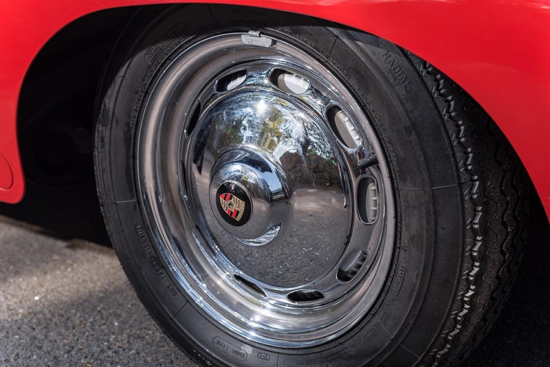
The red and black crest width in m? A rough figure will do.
Approximately 0.06 meters
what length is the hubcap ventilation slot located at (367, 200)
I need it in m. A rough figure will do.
Approximately 0.06 meters
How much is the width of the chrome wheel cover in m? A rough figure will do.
Approximately 0.41 meters
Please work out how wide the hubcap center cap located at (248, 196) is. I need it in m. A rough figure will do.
Approximately 0.12 meters
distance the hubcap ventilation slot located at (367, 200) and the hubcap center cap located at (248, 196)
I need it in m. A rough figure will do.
Approximately 0.15 meters
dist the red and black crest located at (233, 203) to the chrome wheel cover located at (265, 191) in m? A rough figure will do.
Approximately 0.05 meters
